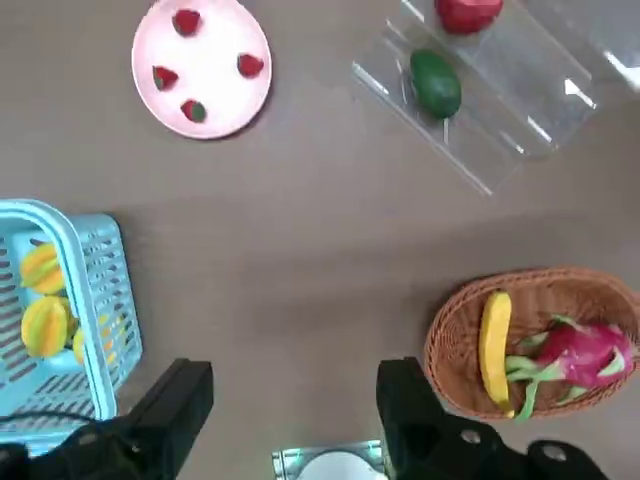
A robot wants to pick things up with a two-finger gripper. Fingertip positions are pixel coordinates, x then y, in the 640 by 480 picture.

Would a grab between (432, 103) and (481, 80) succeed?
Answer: No

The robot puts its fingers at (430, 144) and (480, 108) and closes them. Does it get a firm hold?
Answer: No

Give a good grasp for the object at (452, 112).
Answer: [[407, 97], [457, 71]]

